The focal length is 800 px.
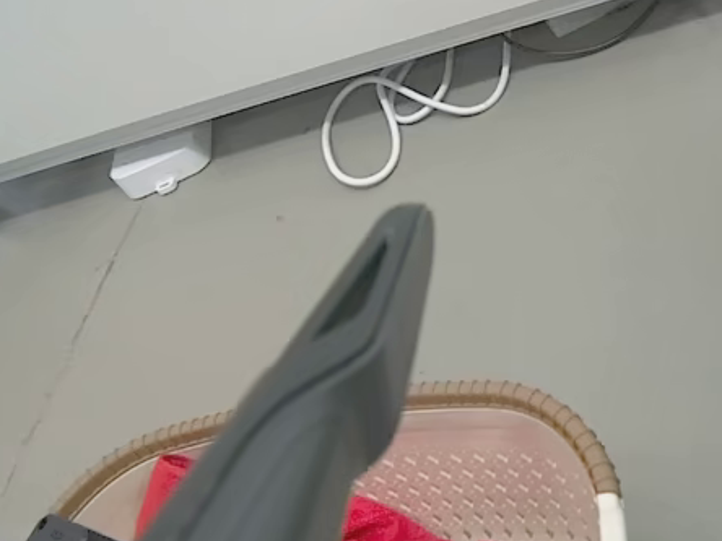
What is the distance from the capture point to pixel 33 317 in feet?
2.809

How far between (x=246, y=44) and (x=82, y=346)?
0.301 m

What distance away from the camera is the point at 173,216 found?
85.3 centimetres

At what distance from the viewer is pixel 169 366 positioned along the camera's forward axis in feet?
2.376

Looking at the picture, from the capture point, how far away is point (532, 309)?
22.62 inches

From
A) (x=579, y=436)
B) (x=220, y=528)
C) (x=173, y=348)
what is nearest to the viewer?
(x=220, y=528)

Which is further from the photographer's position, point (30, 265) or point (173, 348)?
point (30, 265)

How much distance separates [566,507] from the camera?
393mm

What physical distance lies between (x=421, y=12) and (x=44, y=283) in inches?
18.08

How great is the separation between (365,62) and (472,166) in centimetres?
14.5

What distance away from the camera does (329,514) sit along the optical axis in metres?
0.080

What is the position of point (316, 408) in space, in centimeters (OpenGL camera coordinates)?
(-0.4, -1.3, -8.0)

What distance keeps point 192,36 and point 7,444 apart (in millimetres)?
370

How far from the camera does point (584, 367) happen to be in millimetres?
525

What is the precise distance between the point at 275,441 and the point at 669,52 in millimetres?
679

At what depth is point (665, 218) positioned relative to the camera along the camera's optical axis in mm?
560

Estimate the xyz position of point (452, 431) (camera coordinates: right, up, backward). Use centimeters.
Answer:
(4.4, -7.6, -38.8)

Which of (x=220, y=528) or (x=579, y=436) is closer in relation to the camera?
(x=220, y=528)

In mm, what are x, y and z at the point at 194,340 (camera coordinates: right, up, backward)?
(-131, -56, -730)

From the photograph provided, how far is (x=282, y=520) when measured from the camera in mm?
73

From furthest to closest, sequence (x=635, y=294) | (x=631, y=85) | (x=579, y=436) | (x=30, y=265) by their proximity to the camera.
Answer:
(x=30, y=265) → (x=631, y=85) → (x=635, y=294) → (x=579, y=436)

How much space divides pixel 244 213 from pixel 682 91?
0.422 m
